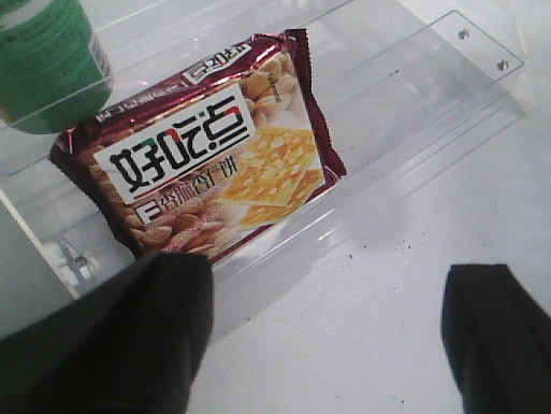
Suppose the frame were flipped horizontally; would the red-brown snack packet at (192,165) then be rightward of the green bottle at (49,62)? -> no
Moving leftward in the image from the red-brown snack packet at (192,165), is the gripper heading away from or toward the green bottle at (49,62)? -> toward
